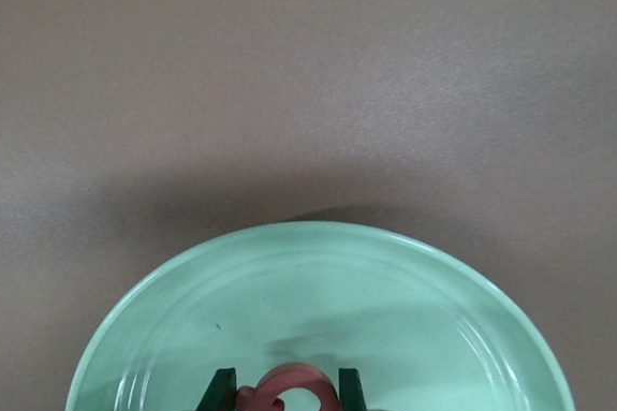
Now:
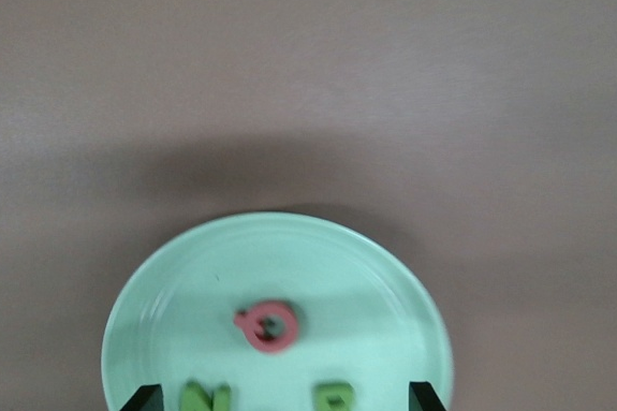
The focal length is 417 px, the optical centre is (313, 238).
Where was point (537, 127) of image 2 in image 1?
out of view
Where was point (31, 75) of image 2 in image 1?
out of view
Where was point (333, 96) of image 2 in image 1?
[351, 47]
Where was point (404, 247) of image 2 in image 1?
[478, 253]
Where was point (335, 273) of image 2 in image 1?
[384, 301]
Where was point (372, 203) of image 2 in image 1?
[426, 195]
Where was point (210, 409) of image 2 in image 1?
out of view
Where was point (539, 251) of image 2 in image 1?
out of view
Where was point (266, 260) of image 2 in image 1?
[283, 294]
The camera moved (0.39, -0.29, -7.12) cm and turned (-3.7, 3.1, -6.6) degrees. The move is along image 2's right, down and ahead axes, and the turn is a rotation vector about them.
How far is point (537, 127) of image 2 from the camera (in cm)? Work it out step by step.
Match in image 1: out of view, so can't triangulate
Estimated depth ≈ 22.3 cm
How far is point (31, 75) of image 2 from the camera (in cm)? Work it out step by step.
Match in image 1: out of view, so can't triangulate
Estimated depth ≈ 21.7 cm
